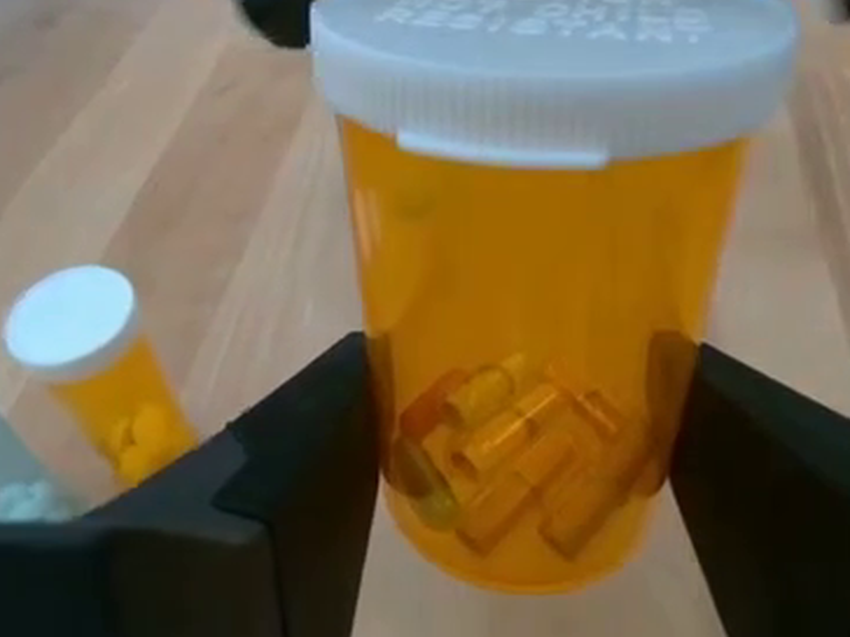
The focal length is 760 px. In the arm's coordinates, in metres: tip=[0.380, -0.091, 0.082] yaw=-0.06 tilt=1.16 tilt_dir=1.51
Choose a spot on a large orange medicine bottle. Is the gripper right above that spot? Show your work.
Large orange medicine bottle: pixel (542, 260)
Where the gripper would land: (513, 374)
Offset right in the image ≈ -0.001 m
Offset up in the image ≈ -0.020 m (as if seen from straight overhead; perspective puts the point's pixel above the landing spot)
Image right, in the arm's axes = (cos(yaw), sin(yaw)) = (cos(-0.06), sin(-0.06)) = (0.998, -0.060)
Image up, in the arm's axes = (-sin(yaw), cos(yaw)) = (0.060, 0.998)
Move = offset right · image right + offset up · image up = -0.001 · (0.998, -0.060) + (-0.020) · (0.060, 0.998) = (-0.002, -0.020) m
New position = tip + move = (0.380, -0.091) + (-0.002, -0.020) = (0.378, -0.111) m
Distance to move = √((-0.002)² + (-0.020)²) = 0.02010 m
Lined up (within 0.02 m)? 0.02010 ≥ 0.02, so no
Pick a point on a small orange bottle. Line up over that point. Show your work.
Small orange bottle: pixel (89, 365)
Where the gripper would land: (513, 374)
Offset right in the image ≈ -0.081 m
Offset up in the image ≈ 0.025 m
Image right, in the arm's axes = (cos(yaw), sin(yaw)) = (cos(-0.06), sin(-0.06)) = (0.998, -0.060)
Image up, in the arm's axes = (-sin(yaw), cos(yaw)) = (0.060, 0.998)
Move = offset right · image right + offset up · image up = -0.081 · (0.998, -0.060) + 0.025 · (0.060, 0.998) = (-0.079, 0.030) m
New position = tip + move = (0.380, -0.091) + (-0.079, 0.030) = (0.301, -0.061) m
Distance to move = √((-0.079)² + 0.030²) = 0.085 m
Lined up before moving (within 0.02 m)? 0.085 ≥ 0.02, so no
